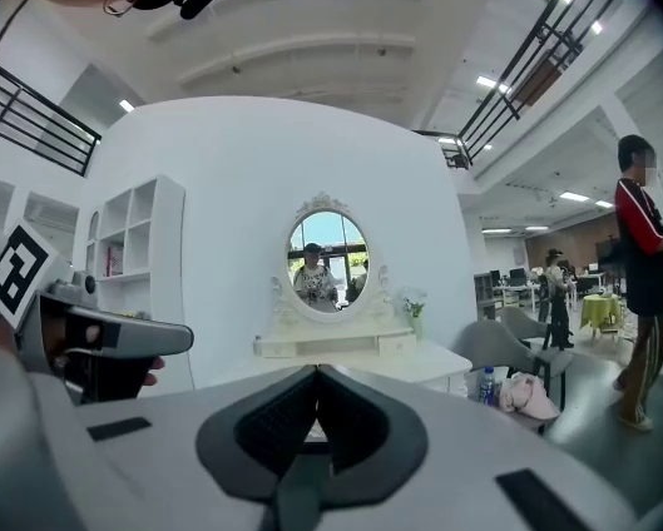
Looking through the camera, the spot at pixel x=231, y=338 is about 99.1 cm away.
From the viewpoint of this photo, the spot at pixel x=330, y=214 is 108.3 cm away.
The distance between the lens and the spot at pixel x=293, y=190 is 109.2 cm.
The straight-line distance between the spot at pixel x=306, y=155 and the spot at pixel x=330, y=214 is 44.8 cm.
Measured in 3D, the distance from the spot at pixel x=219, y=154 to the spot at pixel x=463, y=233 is 177.0 cm.
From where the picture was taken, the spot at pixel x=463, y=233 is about 111.0 cm away.
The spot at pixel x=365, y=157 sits 113.5 cm from the camera.
